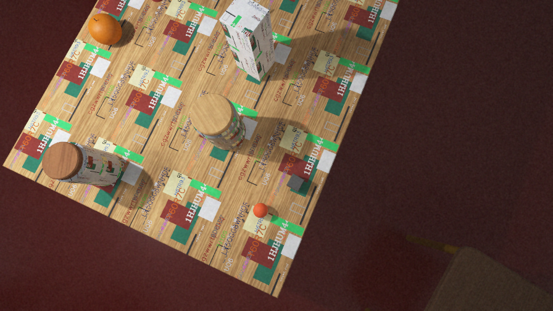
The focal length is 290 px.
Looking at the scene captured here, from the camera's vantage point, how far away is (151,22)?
75.7 centimetres

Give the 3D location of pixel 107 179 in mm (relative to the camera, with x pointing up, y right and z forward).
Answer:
(-53, -376, 651)

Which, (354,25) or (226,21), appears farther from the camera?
(354,25)

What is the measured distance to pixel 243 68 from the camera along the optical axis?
2.301 feet

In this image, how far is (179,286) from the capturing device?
54.28 inches

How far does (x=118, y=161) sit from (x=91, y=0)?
149.5 cm

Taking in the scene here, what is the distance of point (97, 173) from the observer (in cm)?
61.0

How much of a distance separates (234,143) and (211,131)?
105 millimetres

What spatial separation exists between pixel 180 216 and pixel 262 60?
0.398 meters

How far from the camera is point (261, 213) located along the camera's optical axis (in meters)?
0.630

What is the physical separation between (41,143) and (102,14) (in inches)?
13.67

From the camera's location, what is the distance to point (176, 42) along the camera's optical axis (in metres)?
0.744

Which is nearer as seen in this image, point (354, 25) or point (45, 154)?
point (45, 154)

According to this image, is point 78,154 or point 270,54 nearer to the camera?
point 78,154

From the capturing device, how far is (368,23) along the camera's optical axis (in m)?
0.725

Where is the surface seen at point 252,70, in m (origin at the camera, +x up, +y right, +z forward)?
(0.196, -0.054, 0.672)

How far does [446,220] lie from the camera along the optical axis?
4.483 feet
